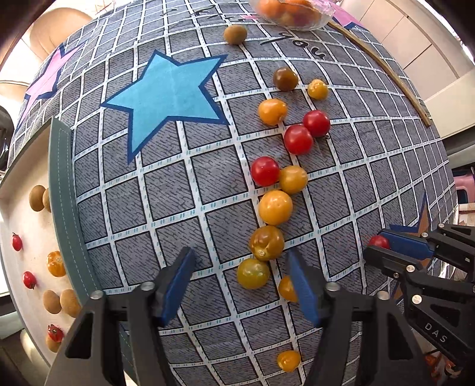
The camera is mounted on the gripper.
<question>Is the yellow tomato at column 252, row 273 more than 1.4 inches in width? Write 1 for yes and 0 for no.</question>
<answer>0</answer>
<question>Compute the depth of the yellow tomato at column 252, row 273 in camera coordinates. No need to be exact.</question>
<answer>5 inches</answer>
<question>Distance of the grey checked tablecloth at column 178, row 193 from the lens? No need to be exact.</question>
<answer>5 inches</answer>
